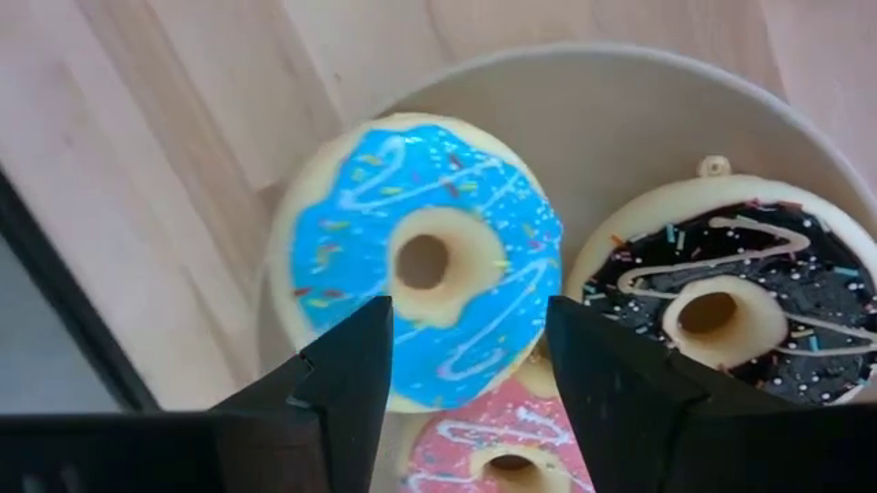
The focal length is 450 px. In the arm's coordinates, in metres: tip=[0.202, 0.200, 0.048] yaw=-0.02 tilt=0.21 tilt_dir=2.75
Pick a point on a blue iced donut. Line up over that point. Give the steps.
Blue iced donut: at (411, 262)
Spot straight below the gripper: (485, 295)
Offset right in the image: about -0.022 m
Offset up in the image: about 0.008 m
Image right, in the arm's axes = (cos(yaw), sin(yaw)) = (cos(-0.02), sin(-0.02)) = (1.000, -0.020)
Image up, in the arm's axes = (-sin(yaw), cos(yaw)) = (0.020, 1.000)
Move = offset right * image right + offset up * image up = -0.022 * (1.000, -0.020) + 0.008 * (0.020, 1.000) = (-0.022, 0.008) m
New position = tip + move = (0.202, 0.200) + (-0.022, 0.008) = (0.180, 0.208) m
Distance to move = sqrt((-0.022)^2 + 0.008^2) = 0.023 m
Lined up already (within 0.02 m)? 0.023 >= 0.02, so no
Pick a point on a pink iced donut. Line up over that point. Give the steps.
Pink iced donut: at (500, 452)
Spot straight below the gripper: (485, 295)
Offset right in the image: about 0.006 m
Offset up in the image: about -0.058 m
Image right, in the arm's axes = (cos(yaw), sin(yaw)) = (cos(-0.02), sin(-0.02)) = (1.000, -0.020)
Image up, in the arm's axes = (-sin(yaw), cos(yaw)) = (0.020, 1.000)
Move = offset right * image right + offset up * image up = 0.006 * (1.000, -0.020) + (-0.058) * (0.020, 1.000) = (0.005, -0.058) m
New position = tip + move = (0.202, 0.200) + (0.005, -0.058) = (0.207, 0.142) m
Distance to move = sqrt(0.005^2 + (-0.058)^2) = 0.058 m
Lined up already (within 0.02 m)? 0.058 >= 0.02, so no
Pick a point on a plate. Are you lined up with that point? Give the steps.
Plate: at (714, 96)
Spot straight below the gripper: (485, 295)
Offset right in the image: about 0.057 m
Offset up in the image: about 0.054 m
Image right, in the arm's axes = (cos(yaw), sin(yaw)) = (cos(-0.02), sin(-0.02)) = (1.000, -0.020)
Image up, in the arm's axes = (-sin(yaw), cos(yaw)) = (0.020, 1.000)
Move = offset right * image right + offset up * image up = 0.057 * (1.000, -0.020) + 0.054 * (0.020, 1.000) = (0.058, 0.053) m
New position = tip + move = (0.202, 0.200) + (0.058, 0.053) = (0.260, 0.253) m
Distance to move = sqrt(0.058^2 + 0.053^2) = 0.079 m
Lined up (within 0.02 m)? 0.079 >= 0.02, so no
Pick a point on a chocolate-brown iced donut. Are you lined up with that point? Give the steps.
Chocolate-brown iced donut: at (726, 310)
Spot straight below the gripper: (485, 295)
Offset right in the image: about 0.069 m
Offset up in the image: about -0.006 m
Image right, in the arm's axes = (cos(yaw), sin(yaw)) = (cos(-0.02), sin(-0.02)) = (1.000, -0.020)
Image up, in the arm's axes = (-sin(yaw), cos(yaw)) = (0.020, 1.000)
Move = offset right * image right + offset up * image up = 0.069 * (1.000, -0.020) + (-0.006) * (0.020, 1.000) = (0.069, -0.007) m
New position = tip + move = (0.202, 0.200) + (0.069, -0.007) = (0.271, 0.193) m
Distance to move = sqrt(0.069^2 + (-0.007)^2) = 0.069 m
Lined up (within 0.02 m)? 0.069 >= 0.02, so no
